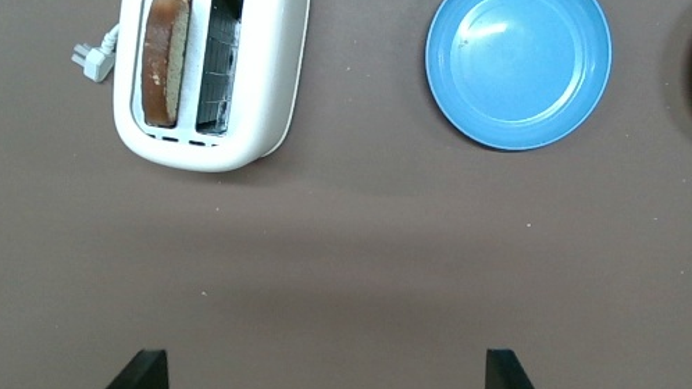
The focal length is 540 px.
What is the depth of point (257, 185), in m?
0.61
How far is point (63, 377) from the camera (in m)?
0.64
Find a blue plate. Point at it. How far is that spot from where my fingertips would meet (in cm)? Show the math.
Where the fingertips would meet: pixel (329, 360), depth ≈ 16.4 cm
Blue plate: pixel (520, 40), depth ≈ 58.3 cm
Forward = object depth − fingertip depth = 58.3 − 16.4 = 41.9 cm
Right of the fingertips ≈ 18.0 cm
Down from the fingertips ≈ -18.8 cm
Straight-line distance = √(forward² + right² + down²) = √(41.9² + 18.0² + (-18.8)²) = 49.3 cm
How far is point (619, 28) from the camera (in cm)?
59.1
